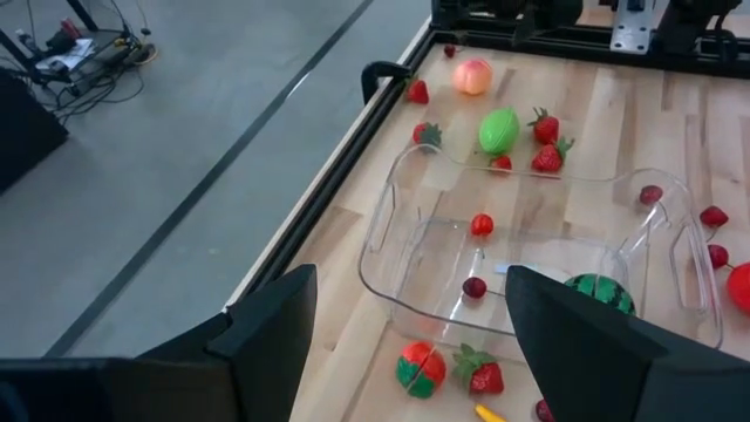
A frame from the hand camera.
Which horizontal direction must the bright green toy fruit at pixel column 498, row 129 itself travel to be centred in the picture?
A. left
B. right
A
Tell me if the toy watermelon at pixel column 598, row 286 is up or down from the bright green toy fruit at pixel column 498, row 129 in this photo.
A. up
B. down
B
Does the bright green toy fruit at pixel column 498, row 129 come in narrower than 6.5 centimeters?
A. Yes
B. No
A
